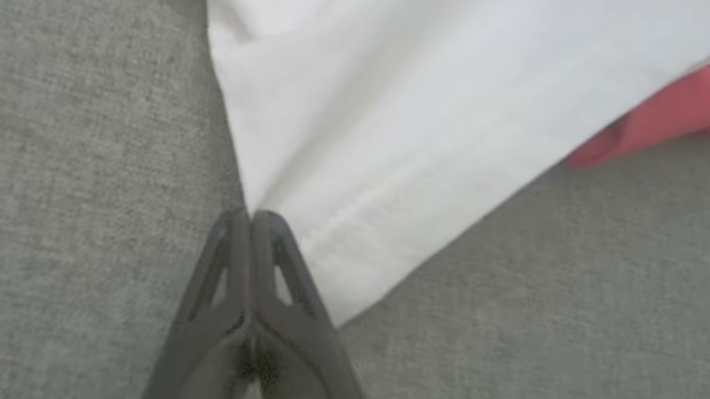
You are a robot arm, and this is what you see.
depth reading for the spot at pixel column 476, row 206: 4.9 inches
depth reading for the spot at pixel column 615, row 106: 5.6 inches
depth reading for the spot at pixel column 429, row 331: 5.1 inches
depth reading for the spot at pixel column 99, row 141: 4.0 inches
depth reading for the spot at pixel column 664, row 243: 7.2 inches
